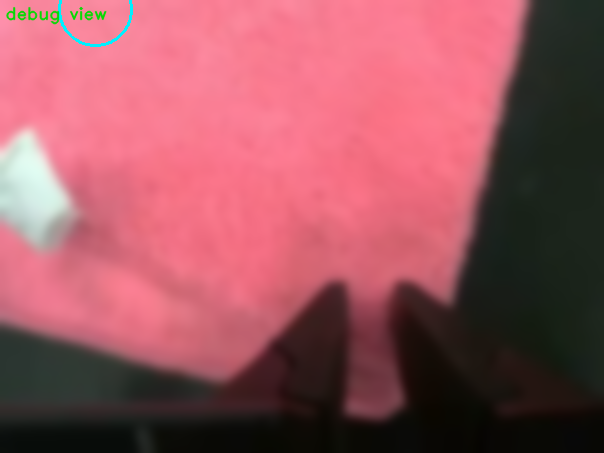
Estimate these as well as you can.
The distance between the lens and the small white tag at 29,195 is twelve centimetres.
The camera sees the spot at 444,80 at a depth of thirteen centimetres.
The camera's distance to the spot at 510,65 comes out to thirteen centimetres.
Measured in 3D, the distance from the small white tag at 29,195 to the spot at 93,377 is five centimetres.
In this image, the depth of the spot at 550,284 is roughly twelve centimetres.
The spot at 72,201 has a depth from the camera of twelve centimetres.
